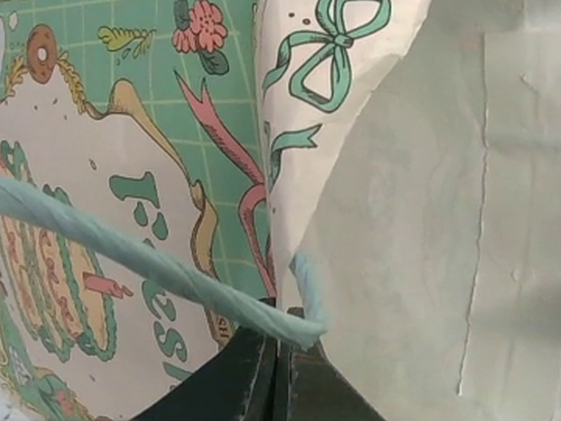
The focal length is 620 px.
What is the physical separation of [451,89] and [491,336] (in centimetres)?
10.1

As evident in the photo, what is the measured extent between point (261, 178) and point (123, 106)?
0.208 feet

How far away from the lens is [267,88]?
0.122 m

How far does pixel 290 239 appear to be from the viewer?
0.390 feet

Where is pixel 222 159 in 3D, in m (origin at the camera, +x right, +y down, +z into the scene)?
(-0.014, -0.012, 0.154)

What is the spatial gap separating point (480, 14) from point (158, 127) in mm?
117

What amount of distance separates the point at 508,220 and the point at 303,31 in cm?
14.9

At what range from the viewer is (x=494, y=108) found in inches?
8.90

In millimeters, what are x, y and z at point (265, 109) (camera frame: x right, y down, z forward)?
(-3, -20, 122)

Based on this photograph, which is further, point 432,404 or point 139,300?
point 432,404

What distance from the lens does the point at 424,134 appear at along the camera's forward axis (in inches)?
9.70

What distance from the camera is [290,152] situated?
11.5cm

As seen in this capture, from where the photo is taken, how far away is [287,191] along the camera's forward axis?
4.60 inches

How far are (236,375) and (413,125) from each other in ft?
0.570

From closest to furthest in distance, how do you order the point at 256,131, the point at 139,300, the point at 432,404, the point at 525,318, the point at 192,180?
the point at 256,131
the point at 192,180
the point at 139,300
the point at 525,318
the point at 432,404

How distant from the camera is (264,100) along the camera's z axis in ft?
0.402

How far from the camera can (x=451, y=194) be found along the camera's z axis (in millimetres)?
247

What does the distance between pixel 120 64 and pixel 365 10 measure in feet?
0.309

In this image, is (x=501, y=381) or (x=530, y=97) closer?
(x=530, y=97)

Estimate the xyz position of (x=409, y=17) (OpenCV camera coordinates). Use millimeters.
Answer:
(23, -35, 112)

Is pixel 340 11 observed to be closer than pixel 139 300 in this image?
Yes

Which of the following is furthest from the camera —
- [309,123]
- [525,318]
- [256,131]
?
[525,318]

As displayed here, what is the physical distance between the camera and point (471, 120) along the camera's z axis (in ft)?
0.766
